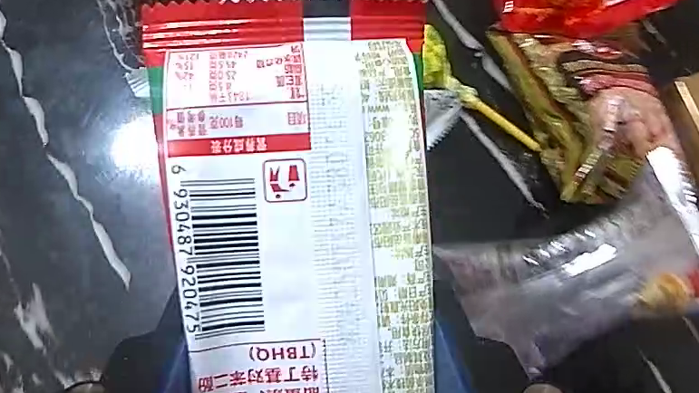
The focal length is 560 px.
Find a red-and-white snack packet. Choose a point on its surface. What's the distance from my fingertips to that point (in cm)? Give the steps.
Where the fingertips would meet: pixel (307, 291), depth: about 13.1 cm
Red-and-white snack packet: pixel (288, 108), depth: about 10.5 cm
Forward = object depth - fingertip depth = 10.5 - 13.1 = -2.6 cm
Right of the fingertips: about -0.3 cm
Down from the fingertips: about -4.2 cm
Straight-line distance = sqrt(forward^2 + right^2 + down^2) = sqrt((-2.6)^2 + (-0.3)^2 + (-4.2)^2) = 4.9 cm
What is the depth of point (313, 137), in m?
0.105
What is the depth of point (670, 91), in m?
0.201
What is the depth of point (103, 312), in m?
0.190
